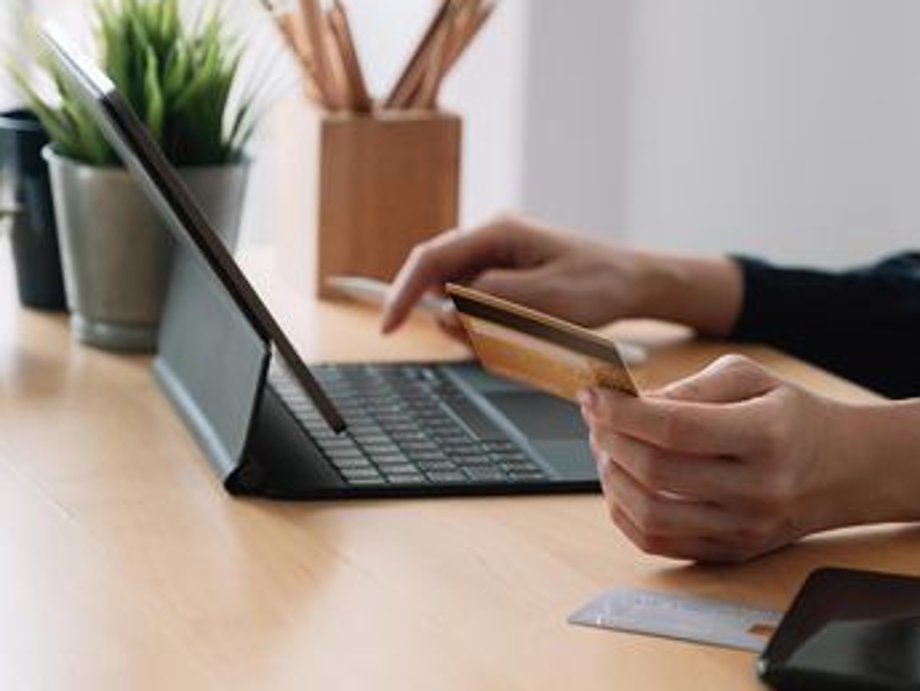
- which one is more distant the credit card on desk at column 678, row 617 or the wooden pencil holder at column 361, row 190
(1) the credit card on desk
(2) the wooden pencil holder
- 2
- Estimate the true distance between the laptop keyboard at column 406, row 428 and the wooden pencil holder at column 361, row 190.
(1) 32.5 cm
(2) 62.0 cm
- 1
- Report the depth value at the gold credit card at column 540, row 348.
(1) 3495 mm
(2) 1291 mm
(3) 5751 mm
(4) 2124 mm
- 2
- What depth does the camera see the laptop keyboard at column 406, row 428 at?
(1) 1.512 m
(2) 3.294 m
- 1
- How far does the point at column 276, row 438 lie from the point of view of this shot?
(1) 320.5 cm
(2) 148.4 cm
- 2
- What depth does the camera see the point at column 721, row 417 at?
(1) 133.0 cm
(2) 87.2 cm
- 1
